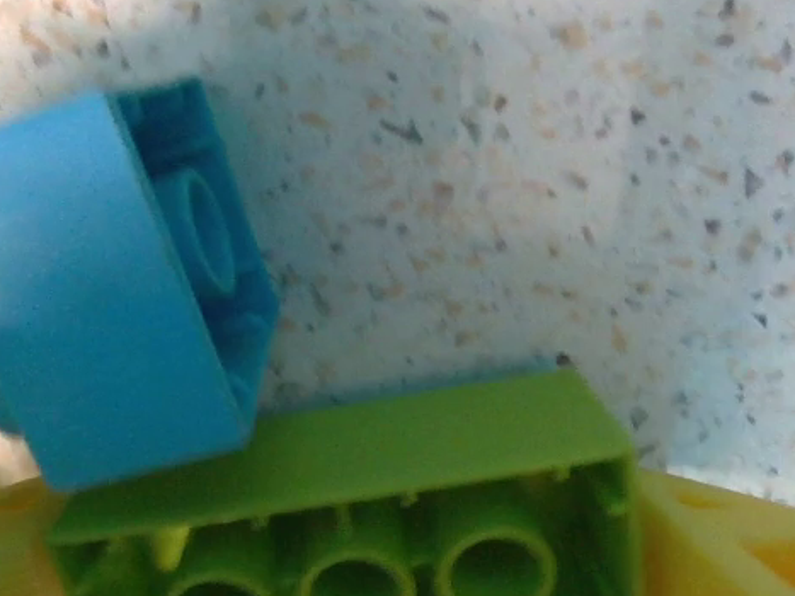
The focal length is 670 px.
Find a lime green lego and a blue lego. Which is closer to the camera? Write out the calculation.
Lime green lego: at (458, 520), depth ~ 7.4 cm
Blue lego: at (84, 230), depth ~ 5.2 cm
Compare the depths: 5.2 < 7.4
Closer: blue lego
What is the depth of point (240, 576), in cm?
7.3
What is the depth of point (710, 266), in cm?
8.7
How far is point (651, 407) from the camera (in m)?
0.092
